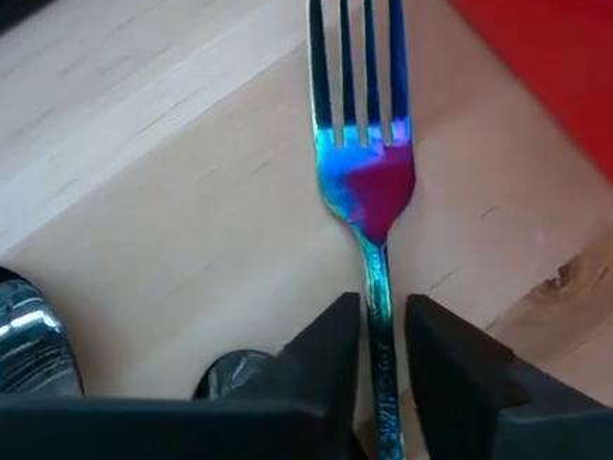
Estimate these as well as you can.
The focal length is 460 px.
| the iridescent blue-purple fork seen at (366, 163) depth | 0.104 meters. |
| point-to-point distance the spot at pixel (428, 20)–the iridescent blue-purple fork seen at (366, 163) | 0.046 meters. |
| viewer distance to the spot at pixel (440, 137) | 0.112 meters. |
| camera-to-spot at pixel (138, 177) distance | 0.118 meters. |
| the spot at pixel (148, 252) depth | 0.115 meters. |
